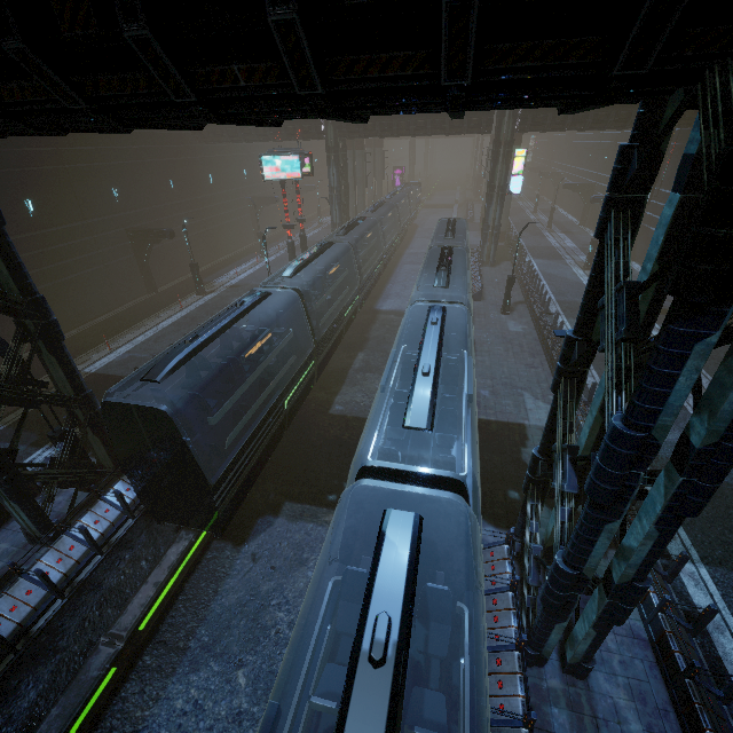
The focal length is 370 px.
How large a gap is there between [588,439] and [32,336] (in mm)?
13643

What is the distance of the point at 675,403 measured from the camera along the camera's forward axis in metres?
4.20

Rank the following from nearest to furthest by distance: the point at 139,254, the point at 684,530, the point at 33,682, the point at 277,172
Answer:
the point at 33,682 → the point at 684,530 → the point at 277,172 → the point at 139,254

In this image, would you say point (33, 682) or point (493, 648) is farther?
point (33, 682)

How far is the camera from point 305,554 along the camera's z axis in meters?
11.4

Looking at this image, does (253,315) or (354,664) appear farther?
(253,315)

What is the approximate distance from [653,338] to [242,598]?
11.8 m

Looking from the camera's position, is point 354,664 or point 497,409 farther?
point 497,409

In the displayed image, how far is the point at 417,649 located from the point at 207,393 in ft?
30.7

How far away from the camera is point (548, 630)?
23.4 feet

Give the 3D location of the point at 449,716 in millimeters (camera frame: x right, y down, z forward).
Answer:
(1412, 5952, 6234)

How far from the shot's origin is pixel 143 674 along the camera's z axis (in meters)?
8.95

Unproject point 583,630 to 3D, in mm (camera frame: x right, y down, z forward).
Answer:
(4136, 5031, 6984)

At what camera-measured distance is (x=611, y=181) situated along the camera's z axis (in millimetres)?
5461

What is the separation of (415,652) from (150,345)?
2160 cm

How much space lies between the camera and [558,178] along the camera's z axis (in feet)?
194

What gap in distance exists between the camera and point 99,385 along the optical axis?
17984 mm

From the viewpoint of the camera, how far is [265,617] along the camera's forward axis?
993 centimetres

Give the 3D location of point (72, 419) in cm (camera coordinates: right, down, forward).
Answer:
(-914, 166, 1140)

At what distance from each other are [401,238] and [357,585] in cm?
3872

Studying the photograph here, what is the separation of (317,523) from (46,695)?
7.29 meters

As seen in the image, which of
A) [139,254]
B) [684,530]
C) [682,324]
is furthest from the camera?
[139,254]

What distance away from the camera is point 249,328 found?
14.8m
